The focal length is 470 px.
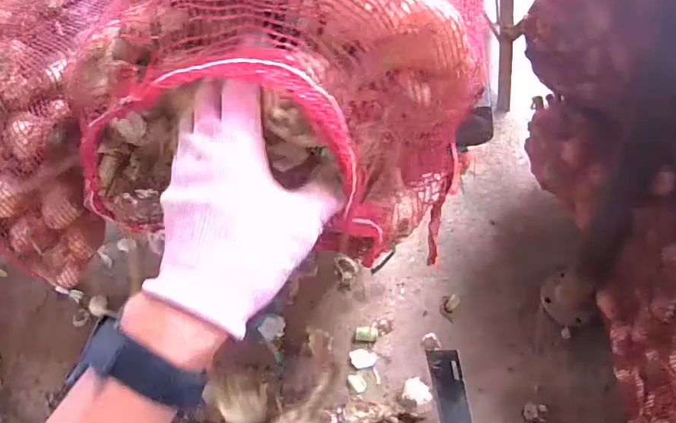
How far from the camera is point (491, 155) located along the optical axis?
3.631ft

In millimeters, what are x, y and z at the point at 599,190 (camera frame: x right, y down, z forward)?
(417, -36, 654)

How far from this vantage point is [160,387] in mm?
194

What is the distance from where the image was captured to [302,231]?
0.753 feet

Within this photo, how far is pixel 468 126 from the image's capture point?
382 millimetres

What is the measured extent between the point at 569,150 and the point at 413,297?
376 millimetres

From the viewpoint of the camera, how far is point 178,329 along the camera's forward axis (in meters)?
0.20

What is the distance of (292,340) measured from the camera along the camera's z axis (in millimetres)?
765

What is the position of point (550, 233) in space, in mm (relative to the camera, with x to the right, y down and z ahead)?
(440, 43, 886)

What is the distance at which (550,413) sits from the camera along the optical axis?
0.64 m

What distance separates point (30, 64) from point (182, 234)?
0.996ft

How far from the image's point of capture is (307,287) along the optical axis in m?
0.84

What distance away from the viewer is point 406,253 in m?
0.89

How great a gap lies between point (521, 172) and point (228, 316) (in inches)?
37.29

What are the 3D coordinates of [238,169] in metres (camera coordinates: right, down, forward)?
(-0.048, -0.021, 0.221)
